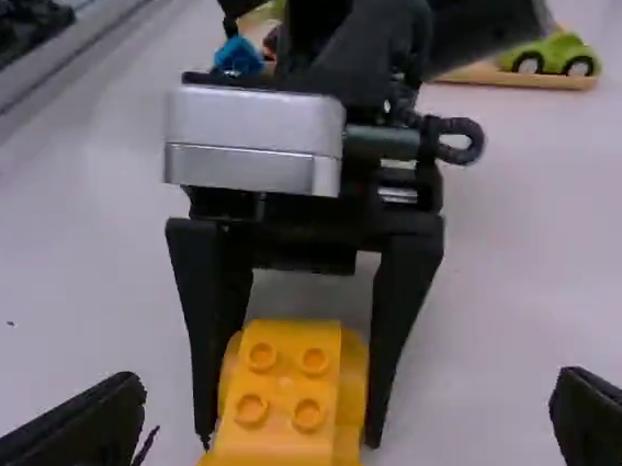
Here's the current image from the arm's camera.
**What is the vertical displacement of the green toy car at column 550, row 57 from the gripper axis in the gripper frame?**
49 millimetres up

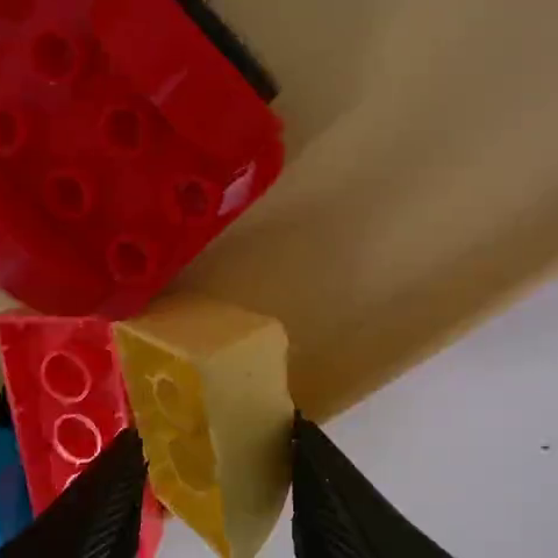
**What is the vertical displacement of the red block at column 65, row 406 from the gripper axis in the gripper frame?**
4 millimetres up

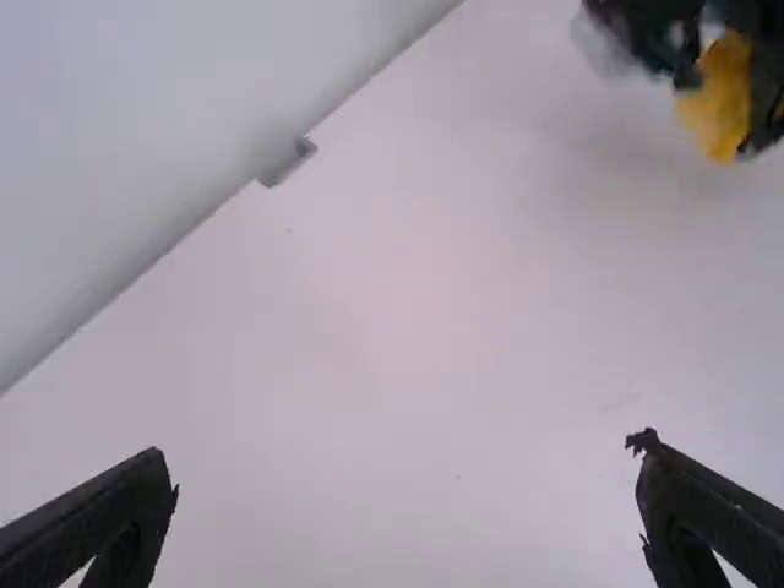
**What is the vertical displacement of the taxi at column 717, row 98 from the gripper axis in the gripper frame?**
56 millimetres up

